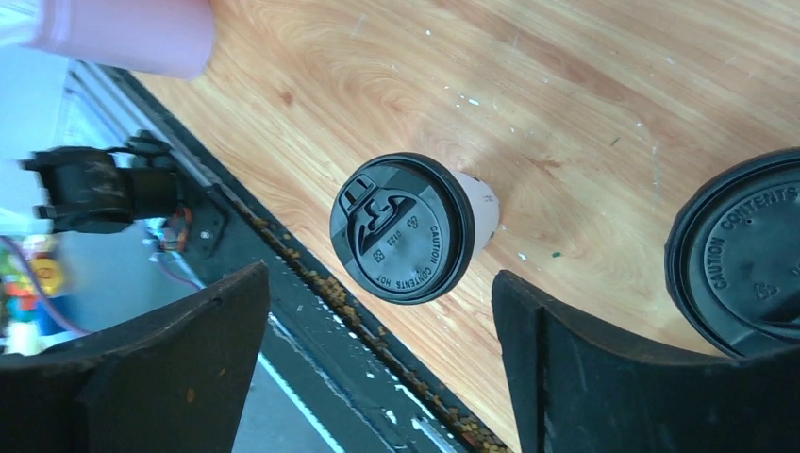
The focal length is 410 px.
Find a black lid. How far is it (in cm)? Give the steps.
Position in the image: (401, 214)
Edges: (362, 166), (446, 291)
Span in the image = √((446 − 362)² + (291 − 166)²) = 151 px
Actual span ≈ 8.5 cm
Depth = focal length × actual span / span in the image = 410 × 8.5 / 151 = 23.1 cm
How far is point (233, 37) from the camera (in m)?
0.44
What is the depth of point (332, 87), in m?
0.38
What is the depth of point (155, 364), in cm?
8.0
